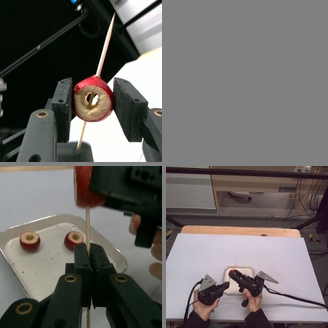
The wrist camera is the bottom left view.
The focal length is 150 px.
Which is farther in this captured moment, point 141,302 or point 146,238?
point 146,238

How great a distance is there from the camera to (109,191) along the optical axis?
0.086 metres

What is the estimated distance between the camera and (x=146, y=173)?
87 mm

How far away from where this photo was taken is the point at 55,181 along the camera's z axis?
0.410m

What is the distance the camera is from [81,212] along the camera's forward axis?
0.324m

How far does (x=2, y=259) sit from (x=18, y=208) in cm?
13.1

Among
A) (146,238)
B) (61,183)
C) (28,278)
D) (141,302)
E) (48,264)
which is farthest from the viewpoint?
(61,183)

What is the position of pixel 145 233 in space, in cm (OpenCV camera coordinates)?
(6.4, -1.3, 15.0)

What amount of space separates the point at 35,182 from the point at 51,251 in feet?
0.814

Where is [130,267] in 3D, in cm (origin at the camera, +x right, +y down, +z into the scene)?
(8.0, 3.3, 24.3)

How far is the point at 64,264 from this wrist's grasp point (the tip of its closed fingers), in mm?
101

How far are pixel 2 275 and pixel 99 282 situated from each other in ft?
0.493

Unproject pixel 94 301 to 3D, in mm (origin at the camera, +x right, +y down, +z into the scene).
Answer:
(7, 29, 78)

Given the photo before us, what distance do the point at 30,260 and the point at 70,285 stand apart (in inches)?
5.92

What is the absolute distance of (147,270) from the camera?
24.7cm

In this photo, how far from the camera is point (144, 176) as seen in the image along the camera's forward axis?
0.292ft

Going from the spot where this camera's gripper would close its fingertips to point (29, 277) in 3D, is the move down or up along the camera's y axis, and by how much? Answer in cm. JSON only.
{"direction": "down", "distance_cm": 3.1}

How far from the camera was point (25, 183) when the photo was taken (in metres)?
0.362

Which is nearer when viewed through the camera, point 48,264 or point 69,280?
point 69,280

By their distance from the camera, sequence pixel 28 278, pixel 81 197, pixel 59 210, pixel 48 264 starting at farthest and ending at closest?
pixel 59 210 → pixel 48 264 → pixel 28 278 → pixel 81 197

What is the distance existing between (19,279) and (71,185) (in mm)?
334

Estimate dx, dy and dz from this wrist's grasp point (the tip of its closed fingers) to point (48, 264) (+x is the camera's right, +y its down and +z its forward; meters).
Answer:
(-0.049, 0.017, 0.090)

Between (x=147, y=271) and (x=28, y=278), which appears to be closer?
(x=28, y=278)

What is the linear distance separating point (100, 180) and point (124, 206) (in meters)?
0.058

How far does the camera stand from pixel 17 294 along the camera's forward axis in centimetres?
16.6

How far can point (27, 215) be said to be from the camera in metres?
0.273

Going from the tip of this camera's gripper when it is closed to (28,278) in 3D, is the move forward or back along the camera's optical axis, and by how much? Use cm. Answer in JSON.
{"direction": "forward", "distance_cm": 6.8}
